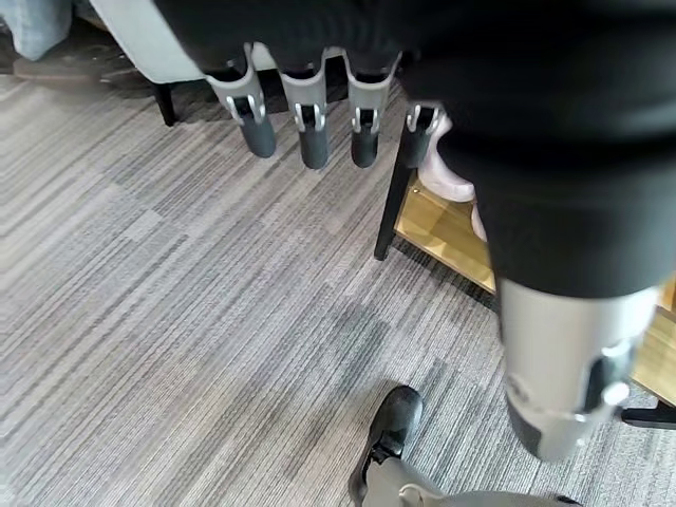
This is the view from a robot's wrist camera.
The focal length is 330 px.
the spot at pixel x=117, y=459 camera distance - 0.521 meters
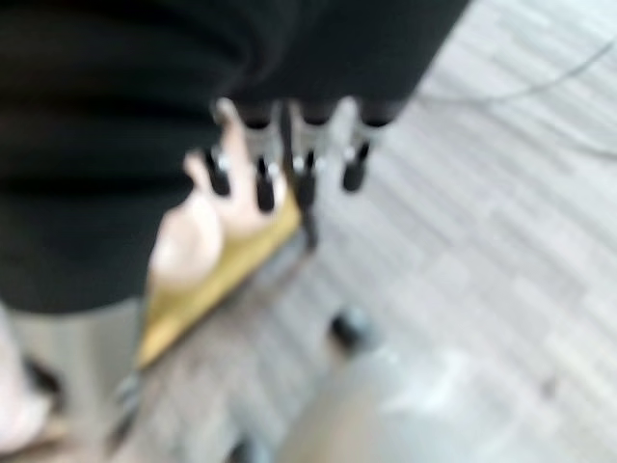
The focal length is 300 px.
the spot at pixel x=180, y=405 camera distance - 0.613 meters
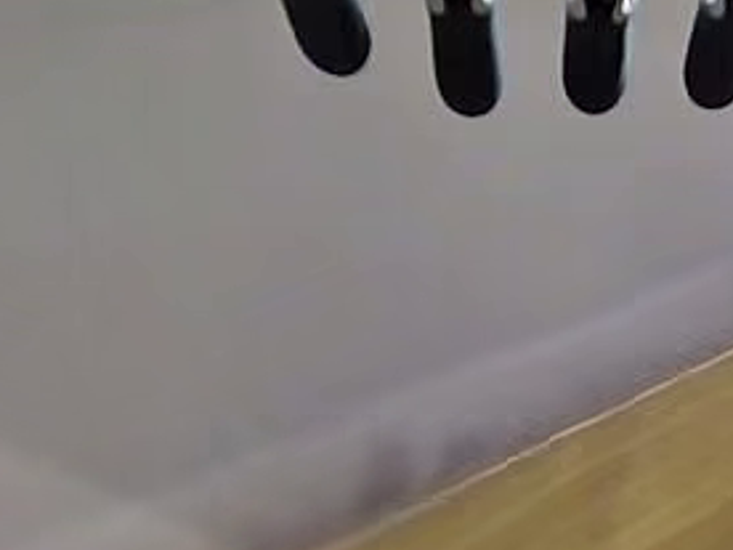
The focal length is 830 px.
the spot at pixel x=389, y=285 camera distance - 0.490 meters
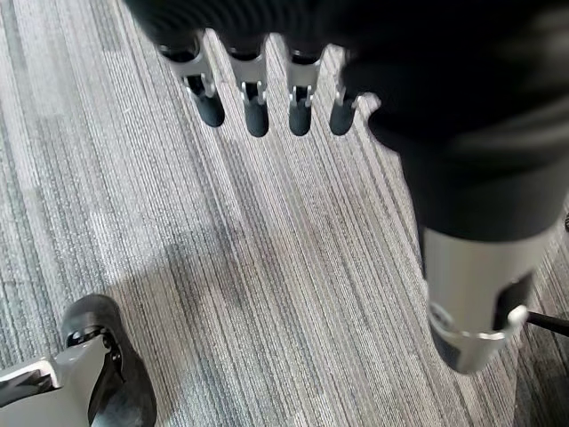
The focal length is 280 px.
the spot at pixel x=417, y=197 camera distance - 0.075 meters
